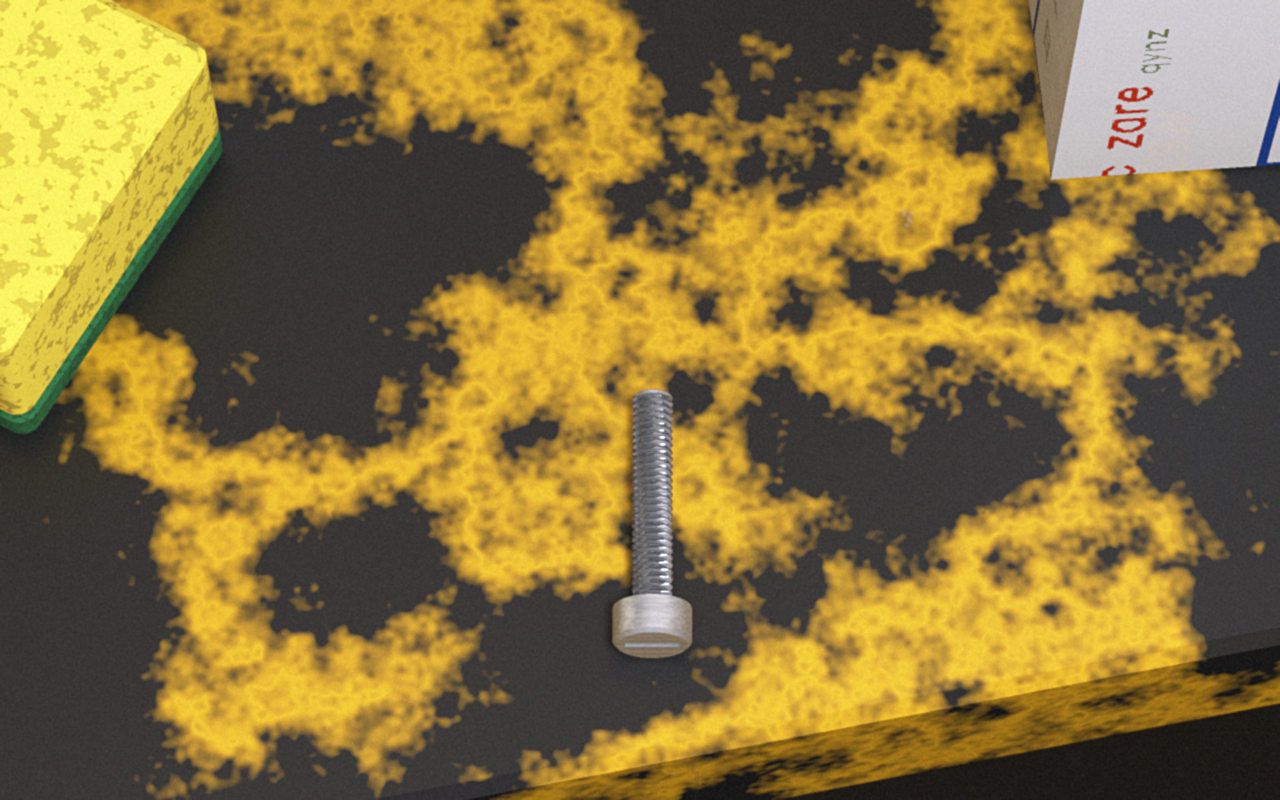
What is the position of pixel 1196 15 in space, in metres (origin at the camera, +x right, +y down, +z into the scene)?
(0.079, -0.054, 0.634)

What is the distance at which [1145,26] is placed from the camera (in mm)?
636

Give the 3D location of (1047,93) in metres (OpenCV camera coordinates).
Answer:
(0.061, -0.046, 0.675)

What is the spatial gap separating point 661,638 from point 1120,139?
104 mm

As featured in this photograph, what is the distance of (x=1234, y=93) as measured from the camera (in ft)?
2.15

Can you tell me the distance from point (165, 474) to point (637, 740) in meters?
0.08

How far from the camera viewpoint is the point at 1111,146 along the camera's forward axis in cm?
66.9

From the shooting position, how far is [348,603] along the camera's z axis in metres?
0.65

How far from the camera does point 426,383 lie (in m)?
0.67

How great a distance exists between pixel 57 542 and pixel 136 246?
0.05 meters

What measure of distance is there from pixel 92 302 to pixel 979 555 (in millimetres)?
135

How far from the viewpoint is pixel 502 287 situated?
2.202 ft

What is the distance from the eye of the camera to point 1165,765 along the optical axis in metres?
1.48

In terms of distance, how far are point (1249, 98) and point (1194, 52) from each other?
0.060ft

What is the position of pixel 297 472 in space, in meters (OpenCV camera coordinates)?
(-0.050, 0.011, 0.659)

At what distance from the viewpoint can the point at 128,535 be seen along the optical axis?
65.5 cm

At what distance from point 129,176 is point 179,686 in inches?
2.91

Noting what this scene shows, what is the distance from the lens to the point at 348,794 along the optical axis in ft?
2.09
